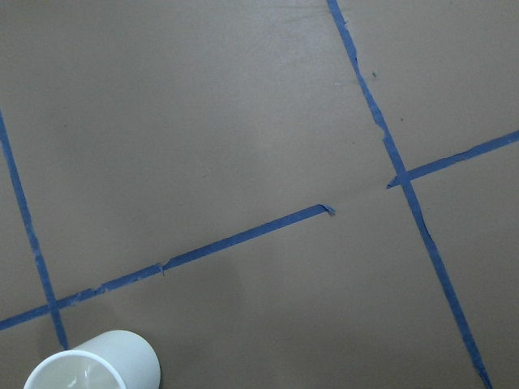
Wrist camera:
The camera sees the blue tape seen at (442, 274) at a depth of 371 mm.
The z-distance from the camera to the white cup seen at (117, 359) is 321 mm.
